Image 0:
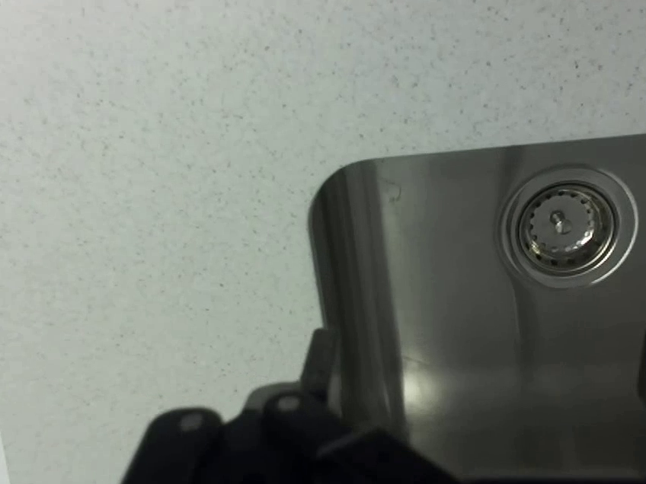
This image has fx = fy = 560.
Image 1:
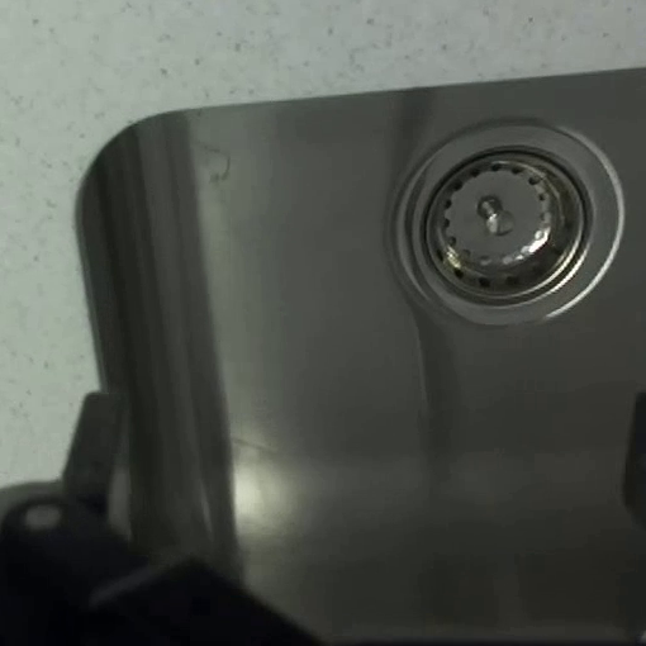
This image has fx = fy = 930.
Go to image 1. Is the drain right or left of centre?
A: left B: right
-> B
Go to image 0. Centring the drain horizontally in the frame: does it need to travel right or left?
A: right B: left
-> B
